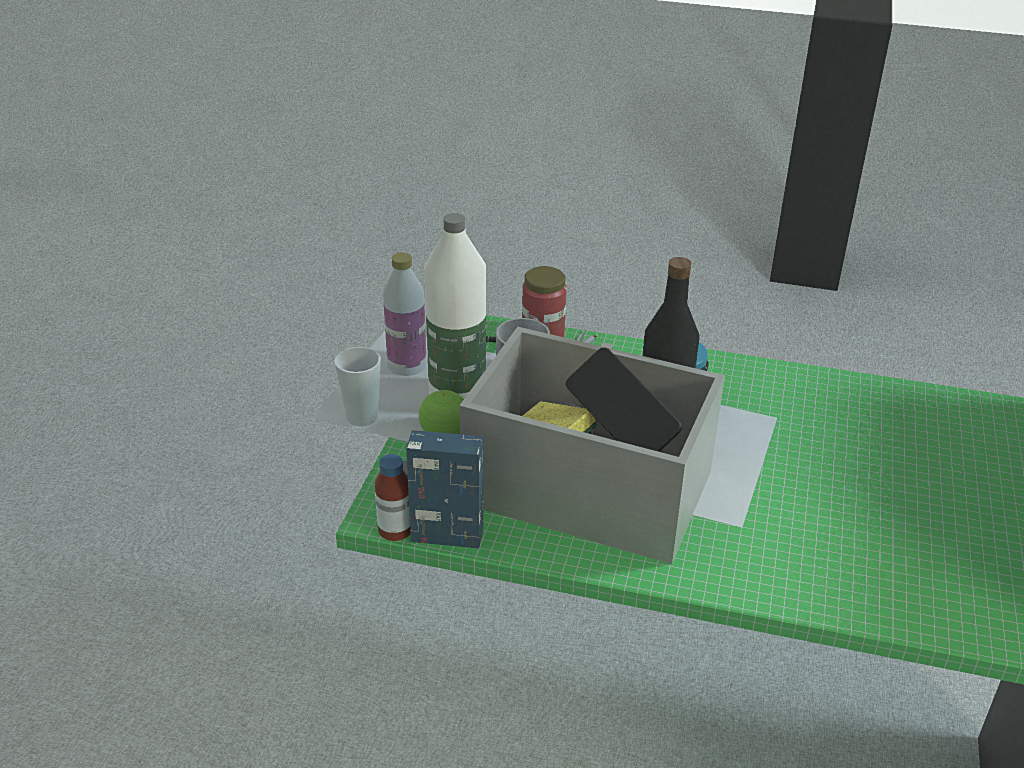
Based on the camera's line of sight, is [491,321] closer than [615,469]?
No

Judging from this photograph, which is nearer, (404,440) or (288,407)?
(404,440)

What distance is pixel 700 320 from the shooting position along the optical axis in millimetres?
3487

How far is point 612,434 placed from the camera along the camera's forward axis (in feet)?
5.03

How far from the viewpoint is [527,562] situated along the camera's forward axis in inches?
60.07

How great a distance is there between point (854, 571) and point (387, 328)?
775 mm

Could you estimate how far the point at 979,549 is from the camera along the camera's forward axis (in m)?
1.55

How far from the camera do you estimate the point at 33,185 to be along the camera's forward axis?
13.565ft

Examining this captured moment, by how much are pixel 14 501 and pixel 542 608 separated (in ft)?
4.27

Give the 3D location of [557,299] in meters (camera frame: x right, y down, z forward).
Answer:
(0.072, -0.134, 1.862)

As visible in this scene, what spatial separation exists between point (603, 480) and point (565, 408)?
13.8cm

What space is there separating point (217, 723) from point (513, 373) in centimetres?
110.2

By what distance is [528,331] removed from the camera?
165.4 cm

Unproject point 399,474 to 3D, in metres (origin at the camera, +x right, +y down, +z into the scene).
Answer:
(-0.144, 0.116, 1.506)

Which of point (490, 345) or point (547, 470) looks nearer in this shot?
point (547, 470)

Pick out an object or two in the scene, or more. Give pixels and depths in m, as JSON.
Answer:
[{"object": "bottle", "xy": [392, 499], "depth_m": 1.511}, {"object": "box", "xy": [445, 488], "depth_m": 1.489}]

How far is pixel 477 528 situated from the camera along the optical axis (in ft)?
5.00

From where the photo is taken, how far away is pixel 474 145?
444.1 cm
